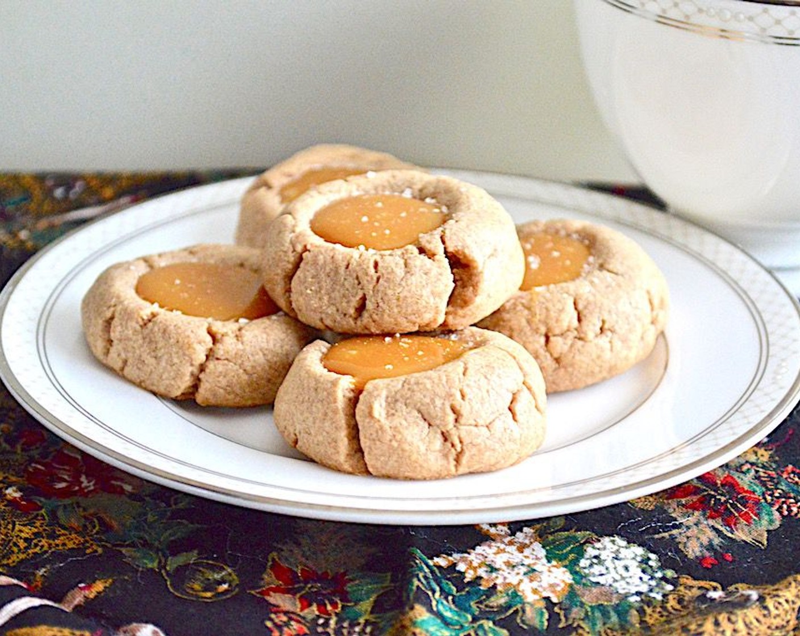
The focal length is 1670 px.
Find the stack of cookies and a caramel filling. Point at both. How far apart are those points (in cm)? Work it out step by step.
Stack of cookies: at (382, 317), depth ≈ 32.6 cm
Caramel filling: at (390, 356), depth ≈ 32.3 cm
Gap across the image ≈ 0.8 cm
Depth gap = 32.6 − 32.3 = 0.3 cm
Distance = √(gap across the image² + depth gap²) = √(0.8² + 0.3²) = 0.9 cm
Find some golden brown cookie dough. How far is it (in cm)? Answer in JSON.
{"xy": [417, 414], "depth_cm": 31.0}
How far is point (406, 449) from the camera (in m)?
0.309
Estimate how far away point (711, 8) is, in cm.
35.6
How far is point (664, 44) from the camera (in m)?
0.366
